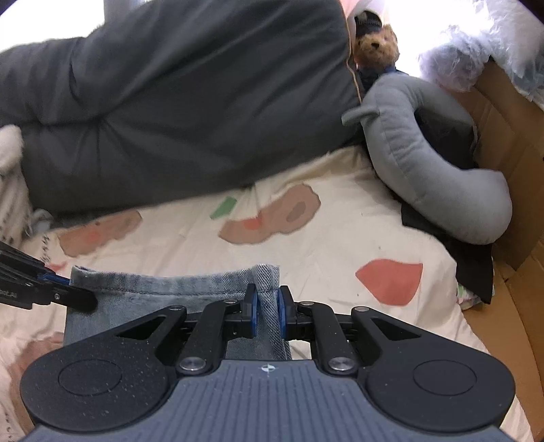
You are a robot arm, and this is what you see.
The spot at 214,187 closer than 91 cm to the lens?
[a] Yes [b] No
[a] Yes
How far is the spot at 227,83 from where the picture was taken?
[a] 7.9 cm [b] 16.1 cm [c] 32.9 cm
[c] 32.9 cm
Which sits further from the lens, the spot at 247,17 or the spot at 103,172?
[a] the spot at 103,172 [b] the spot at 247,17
[a] the spot at 103,172
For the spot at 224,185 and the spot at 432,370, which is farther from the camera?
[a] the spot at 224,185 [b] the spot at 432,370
[a] the spot at 224,185
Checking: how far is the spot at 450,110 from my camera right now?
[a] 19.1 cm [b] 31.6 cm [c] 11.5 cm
[b] 31.6 cm
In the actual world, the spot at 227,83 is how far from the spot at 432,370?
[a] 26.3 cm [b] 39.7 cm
[b] 39.7 cm
